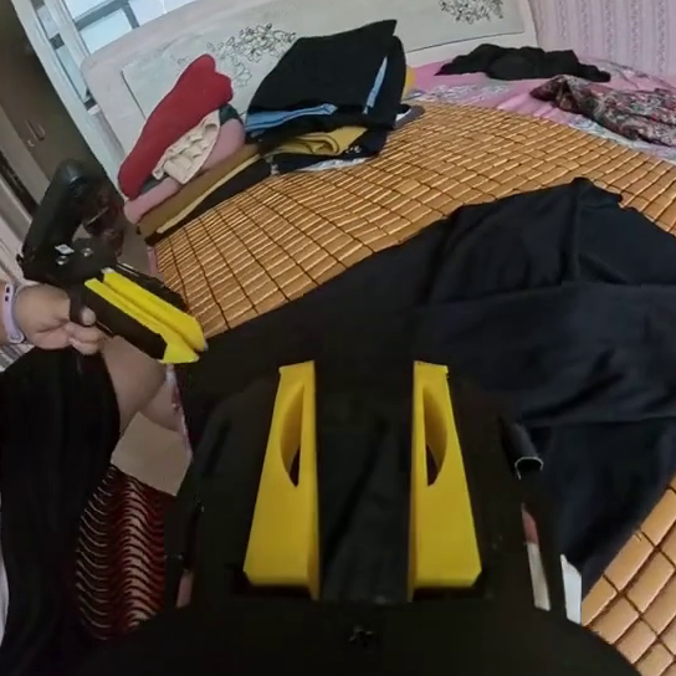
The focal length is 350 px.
1. Please compute the straight-line distance between point column 205, row 648 and point column 307, row 310. Give it in mm.
334 mm
2. Give the depth of point column 426, row 554 relative to the camera. Give it in mm.
57 mm
3. Which is more close to camera, point column 588, row 430 or point column 527, row 210?
point column 588, row 430
4. Point column 282, row 527 vs point column 307, row 310: is the first one farther from the camera? Answer yes or no.
no
